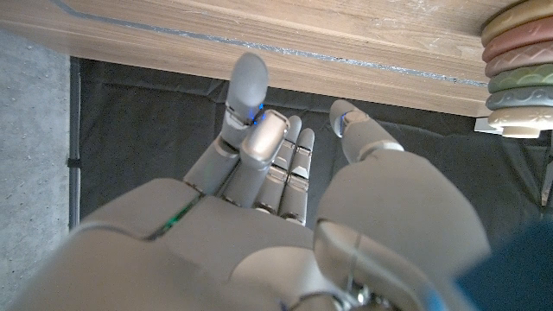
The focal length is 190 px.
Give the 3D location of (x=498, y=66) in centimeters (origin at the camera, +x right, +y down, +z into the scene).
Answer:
(22.7, -9.3, 20.1)

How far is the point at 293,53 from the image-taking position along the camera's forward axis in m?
0.34

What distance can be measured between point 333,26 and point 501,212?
97.4 cm

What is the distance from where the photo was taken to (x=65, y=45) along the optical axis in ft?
1.42

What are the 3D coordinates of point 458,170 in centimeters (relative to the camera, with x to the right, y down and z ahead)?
(65.1, 2.8, 70.3)

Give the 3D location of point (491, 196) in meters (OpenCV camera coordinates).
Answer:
(0.795, 0.119, 0.725)

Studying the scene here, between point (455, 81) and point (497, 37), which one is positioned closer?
point (497, 37)

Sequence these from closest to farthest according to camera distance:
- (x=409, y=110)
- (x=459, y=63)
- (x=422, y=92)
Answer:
(x=459, y=63) < (x=422, y=92) < (x=409, y=110)

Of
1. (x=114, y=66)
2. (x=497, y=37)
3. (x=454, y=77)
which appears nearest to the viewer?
(x=497, y=37)

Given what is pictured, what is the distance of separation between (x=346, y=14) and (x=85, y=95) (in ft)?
2.28

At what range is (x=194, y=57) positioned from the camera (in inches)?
16.26

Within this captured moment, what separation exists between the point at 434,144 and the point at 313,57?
60.2 cm

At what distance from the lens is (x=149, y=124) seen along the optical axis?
0.56 metres

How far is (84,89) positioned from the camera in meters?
0.53

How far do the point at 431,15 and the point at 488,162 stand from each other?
80.4 centimetres

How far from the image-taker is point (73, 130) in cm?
54.1

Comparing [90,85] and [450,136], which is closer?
[90,85]

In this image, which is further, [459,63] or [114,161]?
[114,161]

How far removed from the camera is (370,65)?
1.167 feet

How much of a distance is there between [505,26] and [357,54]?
168 millimetres

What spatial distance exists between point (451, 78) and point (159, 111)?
70.6 cm

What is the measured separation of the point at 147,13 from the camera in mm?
270

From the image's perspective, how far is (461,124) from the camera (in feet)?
2.27
